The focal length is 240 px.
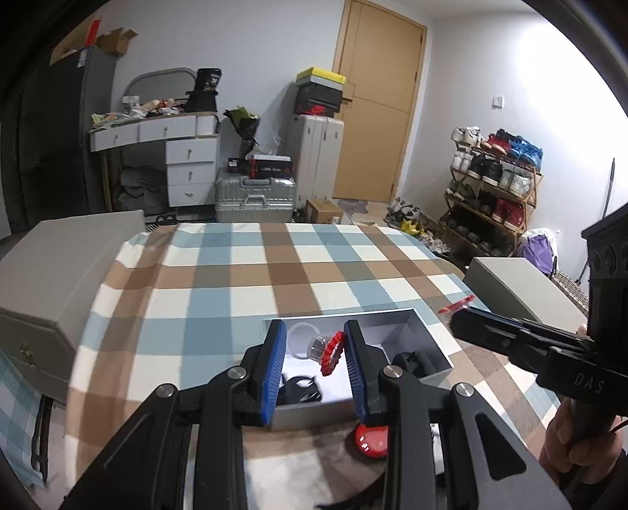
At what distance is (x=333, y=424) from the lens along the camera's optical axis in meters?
0.200

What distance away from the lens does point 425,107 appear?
6.064 ft

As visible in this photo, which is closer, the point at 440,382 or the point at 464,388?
the point at 464,388

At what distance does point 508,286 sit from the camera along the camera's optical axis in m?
0.399

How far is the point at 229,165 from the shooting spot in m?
1.318

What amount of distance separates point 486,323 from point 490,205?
5.153ft

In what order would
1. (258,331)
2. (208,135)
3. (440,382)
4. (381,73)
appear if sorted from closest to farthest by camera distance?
(440,382) → (258,331) → (208,135) → (381,73)

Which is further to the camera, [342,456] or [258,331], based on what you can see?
[258,331]

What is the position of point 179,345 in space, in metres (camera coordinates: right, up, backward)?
(-0.164, -0.094, -0.249)

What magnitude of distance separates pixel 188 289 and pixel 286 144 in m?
1.719

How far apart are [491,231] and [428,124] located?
1301 millimetres

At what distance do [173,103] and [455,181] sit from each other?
207.6 centimetres

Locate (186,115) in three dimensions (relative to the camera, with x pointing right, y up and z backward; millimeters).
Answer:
(-782, 932, -1107)

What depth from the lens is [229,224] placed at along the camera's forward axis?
20.98 inches

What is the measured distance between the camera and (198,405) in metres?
0.064

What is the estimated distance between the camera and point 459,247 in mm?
1501

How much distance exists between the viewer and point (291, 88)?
1.565 metres

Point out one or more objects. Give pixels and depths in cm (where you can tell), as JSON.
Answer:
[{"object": "red round badge", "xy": [370, 441], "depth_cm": 17.7}, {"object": "checked tablecloth", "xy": [274, 274], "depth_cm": 40.2}, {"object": "open grey box", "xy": [431, 341], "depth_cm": 24.0}, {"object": "grey cabinet", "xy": [58, 259]}]
